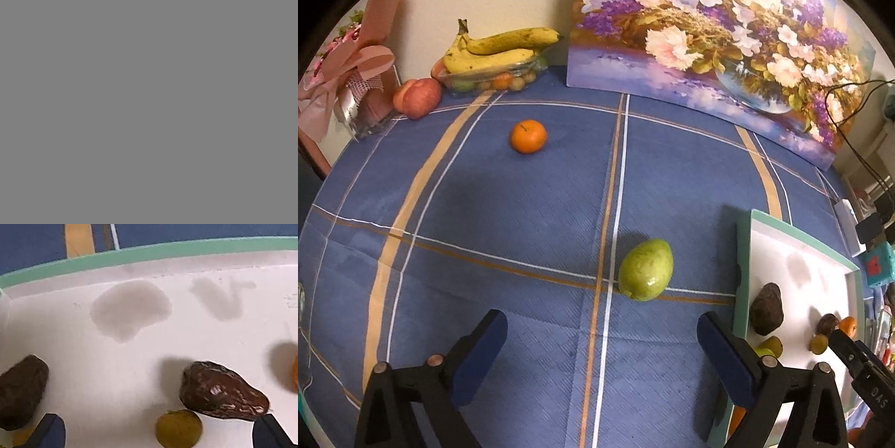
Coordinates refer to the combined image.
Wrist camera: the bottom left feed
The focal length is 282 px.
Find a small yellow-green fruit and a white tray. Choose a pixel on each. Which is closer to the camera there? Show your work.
Small yellow-green fruit: pixel (179, 430), depth ≈ 14.9 cm
White tray: pixel (158, 248), depth ≈ 19.8 cm
Depths: 14.9 < 19.8
Answer: small yellow-green fruit
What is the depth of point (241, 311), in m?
0.199
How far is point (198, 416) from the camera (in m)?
0.171
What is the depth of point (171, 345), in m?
0.193
